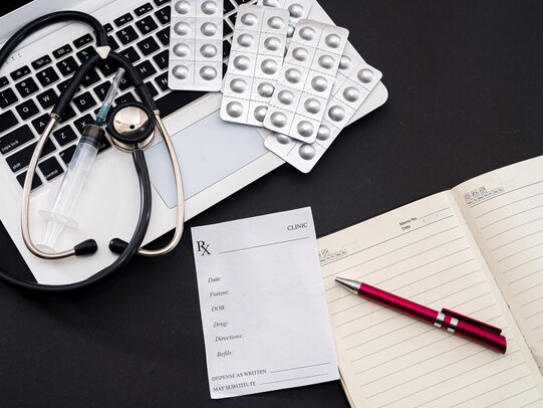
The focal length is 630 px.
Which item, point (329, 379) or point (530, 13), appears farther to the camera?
point (530, 13)

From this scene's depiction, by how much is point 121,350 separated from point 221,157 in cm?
23

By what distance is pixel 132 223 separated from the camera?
25.9 inches

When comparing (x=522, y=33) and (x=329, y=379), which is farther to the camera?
(x=522, y=33)

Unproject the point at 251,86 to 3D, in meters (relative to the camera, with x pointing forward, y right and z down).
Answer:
(0.72, -0.02, -0.13)

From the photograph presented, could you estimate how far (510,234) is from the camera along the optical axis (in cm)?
69

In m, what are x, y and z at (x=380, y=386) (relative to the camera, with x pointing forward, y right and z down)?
(0.65, 0.11, 0.19)

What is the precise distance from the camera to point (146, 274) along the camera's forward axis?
0.68 m

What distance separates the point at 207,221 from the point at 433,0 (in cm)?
40

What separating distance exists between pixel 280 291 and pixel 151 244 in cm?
15

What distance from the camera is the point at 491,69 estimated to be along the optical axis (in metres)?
0.77

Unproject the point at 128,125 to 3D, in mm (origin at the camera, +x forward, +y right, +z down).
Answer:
(666, -150, -83)

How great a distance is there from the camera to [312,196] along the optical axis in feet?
2.34

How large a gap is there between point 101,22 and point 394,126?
0.36 m

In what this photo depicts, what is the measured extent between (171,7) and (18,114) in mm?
210

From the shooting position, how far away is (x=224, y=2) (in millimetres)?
744

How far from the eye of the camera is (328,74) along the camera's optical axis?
0.72m

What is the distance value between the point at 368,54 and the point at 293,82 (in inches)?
4.5

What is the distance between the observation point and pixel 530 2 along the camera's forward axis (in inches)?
31.7

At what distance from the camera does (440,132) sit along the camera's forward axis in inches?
29.4
